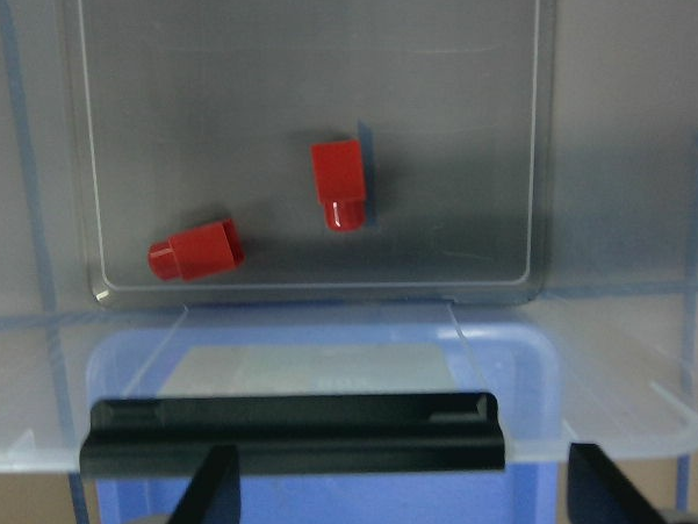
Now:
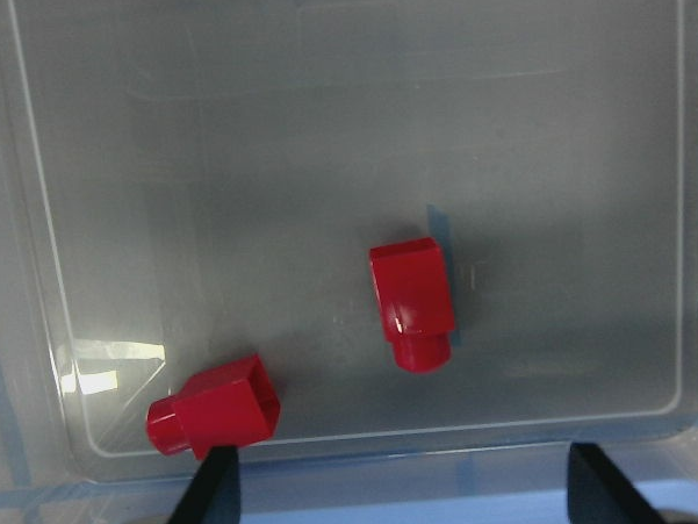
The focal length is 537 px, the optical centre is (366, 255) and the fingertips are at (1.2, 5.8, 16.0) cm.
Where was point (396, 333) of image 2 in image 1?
[326, 199]
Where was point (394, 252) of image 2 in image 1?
[329, 147]
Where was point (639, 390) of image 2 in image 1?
[501, 267]
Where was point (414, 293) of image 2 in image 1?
[340, 172]
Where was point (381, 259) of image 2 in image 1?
[319, 151]
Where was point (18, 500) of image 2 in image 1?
[43, 321]
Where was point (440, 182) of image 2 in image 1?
[368, 106]
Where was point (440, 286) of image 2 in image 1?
[358, 167]
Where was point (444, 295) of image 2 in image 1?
[360, 174]
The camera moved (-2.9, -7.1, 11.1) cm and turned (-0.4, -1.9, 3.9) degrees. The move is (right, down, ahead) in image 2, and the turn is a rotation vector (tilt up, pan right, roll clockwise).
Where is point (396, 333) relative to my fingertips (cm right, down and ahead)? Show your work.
In image 1: (326, 199)
Lens distortion: small
Without the rotation = (326, 199) rotated by (0.4, 1.9, -3.9) degrees = (340, 198)
Shift in y = 198 - 333 = -135 px
Pixels from centre = 198 - 255 = -57 px
Depth = (focal length * move down - pixels from centre * move ahead) / shift = (537 * (-7.1) - (-57) * 11.1) / (-135) = (-3812.7 - (-632.7)) / (-135) = -3180 / (-135) = 23.6 cm
Right of the camera = (x - centre x) * depth / focal length = (396 - 366) * 23.6 / 537 = 1.3 cm
Down from the camera = (y - centre y) * depth / focal length = (333 - 255) * 23.6 / 537 = 3.4 cm
From the fingertips = (right, down, depth) - fingertips = (1.3, 3.4, 23.6) - (1.2, 5.8, 16.0) = (0.1, -2.4, 7.6) cm
Between the fingers? no
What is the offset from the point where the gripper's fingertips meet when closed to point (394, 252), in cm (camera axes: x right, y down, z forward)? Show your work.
In image 1: (329, 147)
Lens distortion: small
Without the rotation = (329, 147) rotated by (0.4, 1.9, -3.9) degrees = (339, 145)
Shift in y = 145 - 252 = -107 px
Pixels from centre = 145 - 255 = -110 px
Depth = (focal length * move down - pixels from centre * move ahead) / shift = (537 * (-7.1) - (-110) * 11.1) / (-107) = (-3812.7 - (-1221)) / (-107) = -2591.7 / (-107) = 24.2 cm
Right of the camera = (x - centre x) * depth / focal length = (394 - 366) * 24.2 / 537 = 1.3 cm
Down from the camera = (y - centre y) * depth / focal length = (252 - 255) * 24.2 / 537 = -0.1 cm
From the fingertips = (right, down, depth) - fingertips = (1.3, -0.1, 24.2) - (1.2, 5.8, 16.0) = (0.1, -5.9, 8.2) cm
Between the fingers? no
